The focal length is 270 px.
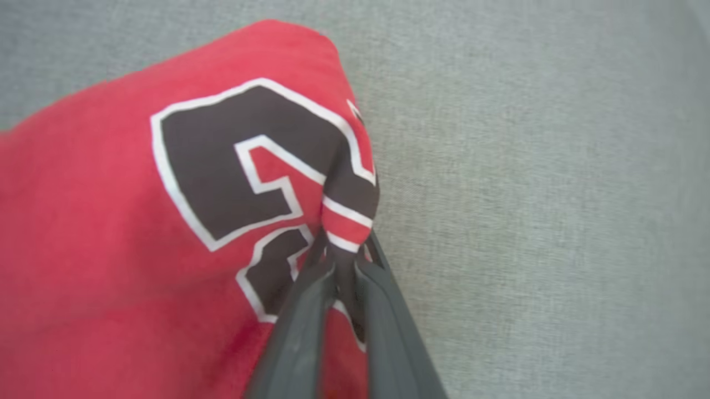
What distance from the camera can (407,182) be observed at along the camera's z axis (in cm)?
13.2

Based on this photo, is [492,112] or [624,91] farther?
[624,91]

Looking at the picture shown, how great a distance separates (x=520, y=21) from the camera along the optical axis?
16.0cm

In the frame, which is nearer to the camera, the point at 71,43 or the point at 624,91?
the point at 71,43

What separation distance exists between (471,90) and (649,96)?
141 mm

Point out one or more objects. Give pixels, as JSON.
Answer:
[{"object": "red shirt", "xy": [100, 266]}]

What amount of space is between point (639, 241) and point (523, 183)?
8.7 cm

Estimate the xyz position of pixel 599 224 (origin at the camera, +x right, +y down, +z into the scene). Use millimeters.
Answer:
(138, 2, 150)

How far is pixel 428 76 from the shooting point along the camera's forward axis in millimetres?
141

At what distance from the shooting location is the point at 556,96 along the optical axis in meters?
0.16

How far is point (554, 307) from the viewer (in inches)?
5.51

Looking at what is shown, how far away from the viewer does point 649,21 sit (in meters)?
0.19

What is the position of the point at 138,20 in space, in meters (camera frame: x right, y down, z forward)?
(-0.100, -0.092, 0.120)

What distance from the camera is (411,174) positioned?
133 millimetres

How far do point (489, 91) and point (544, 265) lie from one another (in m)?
0.10

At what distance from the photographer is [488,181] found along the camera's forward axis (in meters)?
0.14

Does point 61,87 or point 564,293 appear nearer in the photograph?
point 61,87
